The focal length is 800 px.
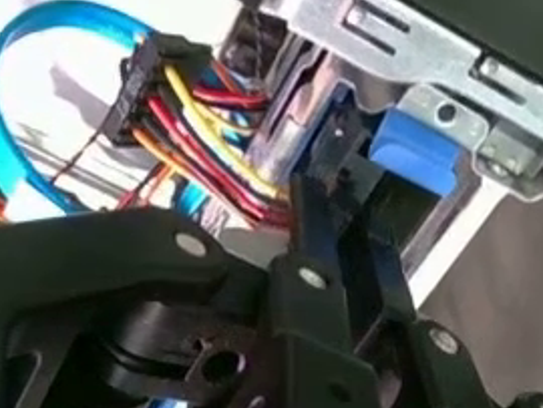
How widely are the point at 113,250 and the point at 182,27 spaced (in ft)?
0.687

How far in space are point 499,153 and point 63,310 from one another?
9.2cm

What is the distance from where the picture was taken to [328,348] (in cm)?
9.9

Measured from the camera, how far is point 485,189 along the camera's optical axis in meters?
0.156

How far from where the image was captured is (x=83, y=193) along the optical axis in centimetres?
32.9

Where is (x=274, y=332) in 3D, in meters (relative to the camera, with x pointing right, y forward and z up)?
(0.000, 0.100, -0.016)

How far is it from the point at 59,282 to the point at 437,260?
9.3cm

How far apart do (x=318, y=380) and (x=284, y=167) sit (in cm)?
7.9

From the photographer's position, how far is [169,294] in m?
0.104

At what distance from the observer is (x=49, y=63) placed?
1.007 feet

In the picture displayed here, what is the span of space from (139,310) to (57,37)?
0.728 feet

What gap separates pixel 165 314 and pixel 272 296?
15 mm

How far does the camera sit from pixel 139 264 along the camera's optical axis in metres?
0.102

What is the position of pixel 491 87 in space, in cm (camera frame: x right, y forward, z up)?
(3.6, 13.2, 1.9)

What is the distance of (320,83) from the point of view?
0.549 feet

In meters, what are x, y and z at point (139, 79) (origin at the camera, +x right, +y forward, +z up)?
(-0.027, 0.168, 0.025)

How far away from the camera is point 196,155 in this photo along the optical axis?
6.36 inches

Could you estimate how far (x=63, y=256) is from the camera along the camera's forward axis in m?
0.096
